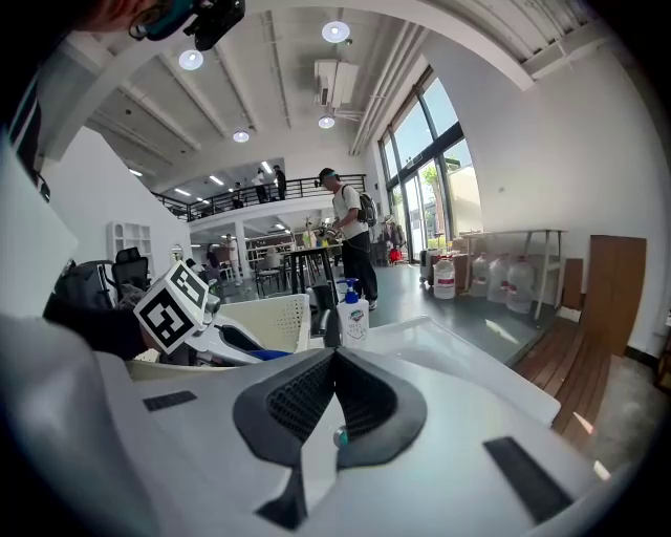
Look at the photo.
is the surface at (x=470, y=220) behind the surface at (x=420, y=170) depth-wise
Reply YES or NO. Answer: NO.
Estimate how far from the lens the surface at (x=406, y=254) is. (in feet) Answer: About 14.6 feet.
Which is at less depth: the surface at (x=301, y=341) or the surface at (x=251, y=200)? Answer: The surface at (x=301, y=341).
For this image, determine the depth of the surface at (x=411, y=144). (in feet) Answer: About 10.5 feet.
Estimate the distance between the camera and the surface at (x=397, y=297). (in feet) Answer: About 6.7 feet.
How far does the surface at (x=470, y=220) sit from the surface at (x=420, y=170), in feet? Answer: About 6.0 feet.
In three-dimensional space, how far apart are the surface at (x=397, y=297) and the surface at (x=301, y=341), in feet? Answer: About 6.8 feet.
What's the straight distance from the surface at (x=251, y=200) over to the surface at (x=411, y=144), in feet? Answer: About 19.6 feet.
